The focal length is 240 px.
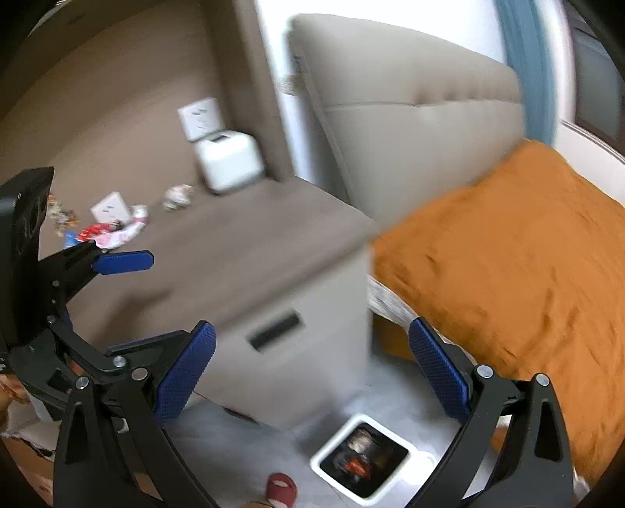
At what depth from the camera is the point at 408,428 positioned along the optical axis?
2.095 feet

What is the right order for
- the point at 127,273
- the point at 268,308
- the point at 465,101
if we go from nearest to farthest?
the point at 268,308 → the point at 127,273 → the point at 465,101

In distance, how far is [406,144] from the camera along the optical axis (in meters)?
0.523

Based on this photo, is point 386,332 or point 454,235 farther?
point 386,332

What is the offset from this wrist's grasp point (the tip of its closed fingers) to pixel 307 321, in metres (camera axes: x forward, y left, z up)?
(0.186, 0.003, -0.050)

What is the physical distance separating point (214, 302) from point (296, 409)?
0.441 meters

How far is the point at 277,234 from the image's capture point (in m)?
0.281

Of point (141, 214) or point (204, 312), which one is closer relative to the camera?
point (204, 312)

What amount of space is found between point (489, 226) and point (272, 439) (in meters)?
1.027

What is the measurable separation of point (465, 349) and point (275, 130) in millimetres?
573

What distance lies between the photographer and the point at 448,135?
58.5cm

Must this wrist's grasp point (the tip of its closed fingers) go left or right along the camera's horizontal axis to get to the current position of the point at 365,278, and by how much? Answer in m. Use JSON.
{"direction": "right", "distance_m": 0.081}

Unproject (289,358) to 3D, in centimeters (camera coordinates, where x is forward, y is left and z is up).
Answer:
(34.6, 3.0, -15.6)

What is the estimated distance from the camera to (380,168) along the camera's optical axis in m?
0.523

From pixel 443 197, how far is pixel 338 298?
54.3 cm

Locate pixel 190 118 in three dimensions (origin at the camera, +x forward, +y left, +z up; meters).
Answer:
(0.417, 0.260, 0.303)

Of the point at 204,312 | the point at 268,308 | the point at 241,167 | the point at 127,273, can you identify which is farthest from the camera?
the point at 241,167

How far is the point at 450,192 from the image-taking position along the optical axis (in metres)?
0.675

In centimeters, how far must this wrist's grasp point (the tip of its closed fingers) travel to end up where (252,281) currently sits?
12.0

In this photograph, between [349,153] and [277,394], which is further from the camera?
[349,153]

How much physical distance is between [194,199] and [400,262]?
489 mm

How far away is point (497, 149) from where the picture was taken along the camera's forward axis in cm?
78.3

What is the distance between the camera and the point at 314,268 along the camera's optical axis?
0.817 feet

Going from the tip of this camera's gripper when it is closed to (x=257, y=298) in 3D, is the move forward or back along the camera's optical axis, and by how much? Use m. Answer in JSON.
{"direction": "forward", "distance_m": 0.100}

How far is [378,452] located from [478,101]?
1345mm

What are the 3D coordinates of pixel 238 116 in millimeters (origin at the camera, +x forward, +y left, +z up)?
(397, 136, 273)

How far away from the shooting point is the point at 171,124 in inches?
15.94
